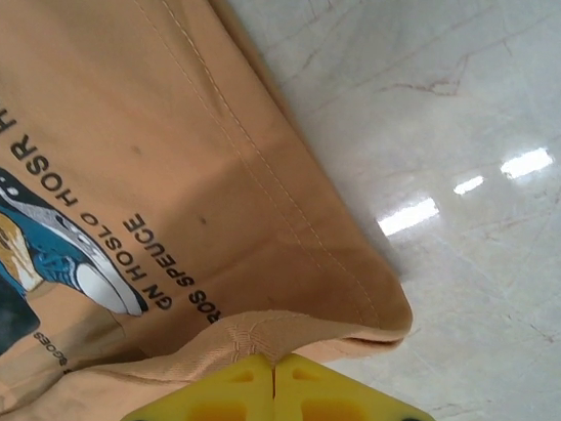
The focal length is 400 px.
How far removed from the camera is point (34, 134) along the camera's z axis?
0.133 m

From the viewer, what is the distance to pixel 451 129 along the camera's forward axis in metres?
0.117

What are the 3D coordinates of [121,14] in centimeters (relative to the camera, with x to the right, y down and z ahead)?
(-4.5, -5.6, 11.4)

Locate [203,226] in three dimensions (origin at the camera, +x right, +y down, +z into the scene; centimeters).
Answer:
(-2.7, 0.6, 14.1)

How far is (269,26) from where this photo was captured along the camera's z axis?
11.1 centimetres

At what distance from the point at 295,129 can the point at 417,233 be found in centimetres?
5.3

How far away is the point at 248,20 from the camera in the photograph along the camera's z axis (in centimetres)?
11.1

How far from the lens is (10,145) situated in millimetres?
135

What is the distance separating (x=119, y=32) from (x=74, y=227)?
0.243 feet

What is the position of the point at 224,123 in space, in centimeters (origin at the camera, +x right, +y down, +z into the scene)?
(-1.7, -2.7, 12.4)

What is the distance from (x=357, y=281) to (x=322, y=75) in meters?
0.070

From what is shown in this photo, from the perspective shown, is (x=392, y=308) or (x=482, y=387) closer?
(x=392, y=308)

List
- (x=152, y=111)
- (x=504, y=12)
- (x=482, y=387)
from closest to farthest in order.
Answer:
(x=504, y=12)
(x=152, y=111)
(x=482, y=387)

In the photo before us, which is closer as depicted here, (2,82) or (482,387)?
(2,82)

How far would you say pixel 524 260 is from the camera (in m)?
0.133

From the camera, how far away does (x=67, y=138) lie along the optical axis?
0.132m

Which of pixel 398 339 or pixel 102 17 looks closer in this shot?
pixel 102 17

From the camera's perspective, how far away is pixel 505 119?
0.114 m

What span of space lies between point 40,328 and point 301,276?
0.418 ft

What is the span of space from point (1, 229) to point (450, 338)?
181 millimetres

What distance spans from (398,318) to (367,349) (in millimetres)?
16

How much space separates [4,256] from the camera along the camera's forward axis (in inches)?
6.36

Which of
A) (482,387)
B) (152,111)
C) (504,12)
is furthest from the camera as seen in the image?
(482,387)
